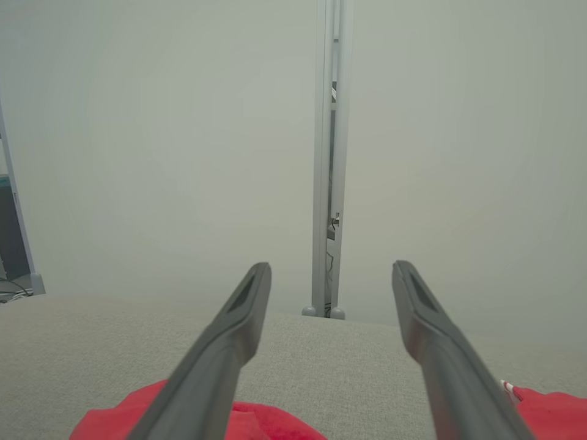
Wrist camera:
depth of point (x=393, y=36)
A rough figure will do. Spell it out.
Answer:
Sixty-three centimetres
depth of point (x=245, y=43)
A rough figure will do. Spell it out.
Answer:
Seventy-one centimetres
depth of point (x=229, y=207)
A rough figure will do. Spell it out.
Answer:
Eighty-two centimetres
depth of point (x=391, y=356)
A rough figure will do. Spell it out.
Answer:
Thirty-nine centimetres
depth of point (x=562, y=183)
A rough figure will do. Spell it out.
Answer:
Fifty-eight centimetres
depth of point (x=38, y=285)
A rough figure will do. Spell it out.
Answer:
One hundred eight centimetres
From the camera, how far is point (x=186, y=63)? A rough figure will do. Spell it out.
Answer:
Seventy-six centimetres
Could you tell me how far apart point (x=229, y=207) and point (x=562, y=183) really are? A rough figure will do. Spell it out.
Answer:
Seventy-eight centimetres
